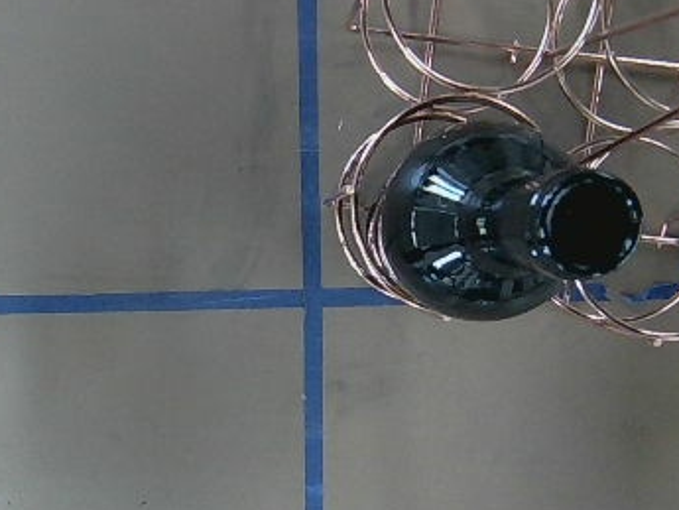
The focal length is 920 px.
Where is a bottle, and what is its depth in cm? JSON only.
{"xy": [489, 211], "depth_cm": 28.2}
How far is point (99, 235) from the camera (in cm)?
48.5
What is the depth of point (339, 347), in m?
0.488
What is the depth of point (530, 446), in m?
0.490
